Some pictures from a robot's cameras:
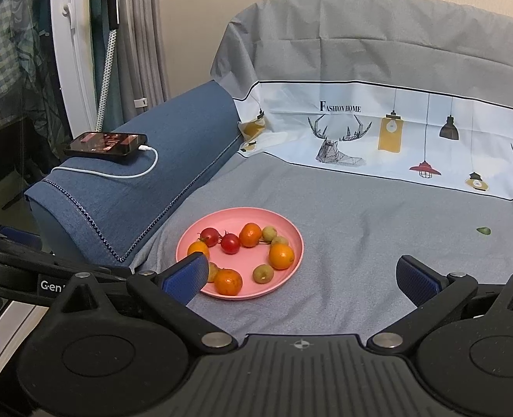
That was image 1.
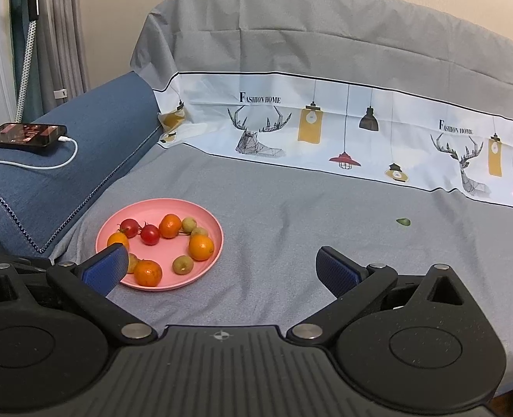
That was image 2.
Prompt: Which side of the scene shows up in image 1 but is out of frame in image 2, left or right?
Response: left

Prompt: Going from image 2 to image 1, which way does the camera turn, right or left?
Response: left

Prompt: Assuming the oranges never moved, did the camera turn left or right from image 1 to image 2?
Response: right

